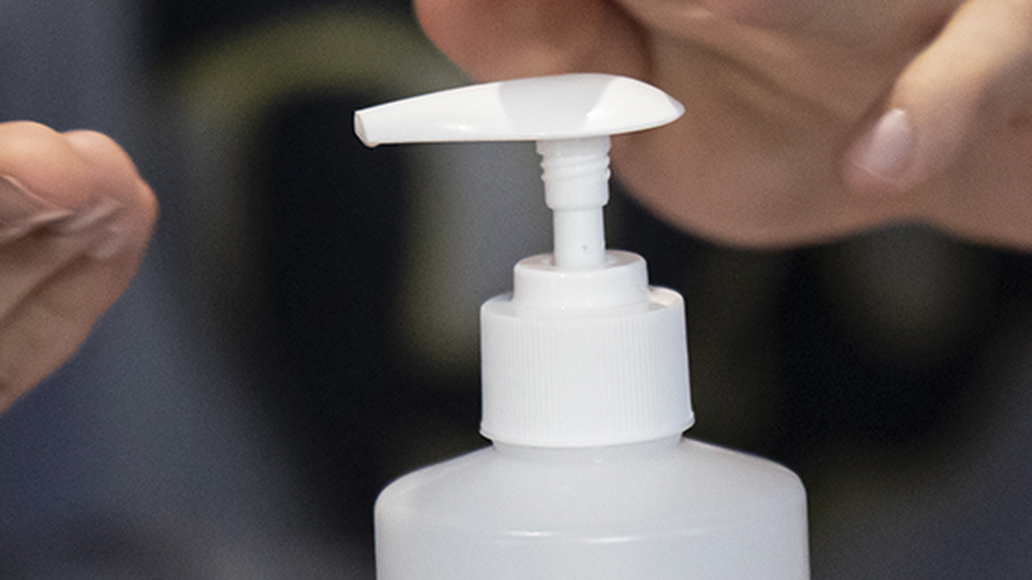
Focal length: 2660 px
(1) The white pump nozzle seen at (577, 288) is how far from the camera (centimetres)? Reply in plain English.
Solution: That's 40.5 cm.
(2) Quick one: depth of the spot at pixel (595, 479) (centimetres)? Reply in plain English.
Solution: Its depth is about 40.2 cm.
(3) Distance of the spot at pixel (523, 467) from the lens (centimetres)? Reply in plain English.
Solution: It's 40.6 cm away.
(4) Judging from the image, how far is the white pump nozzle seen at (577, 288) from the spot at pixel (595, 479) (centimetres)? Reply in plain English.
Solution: Looks like 2.9 cm.
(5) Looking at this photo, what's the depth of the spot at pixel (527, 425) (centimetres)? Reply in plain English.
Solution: Looks like 40.6 cm.
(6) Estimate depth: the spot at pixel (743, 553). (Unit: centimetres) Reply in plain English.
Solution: I'd say 39.9 cm.
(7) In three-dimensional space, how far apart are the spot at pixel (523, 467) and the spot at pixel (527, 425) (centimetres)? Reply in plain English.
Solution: It's about 0.7 cm.
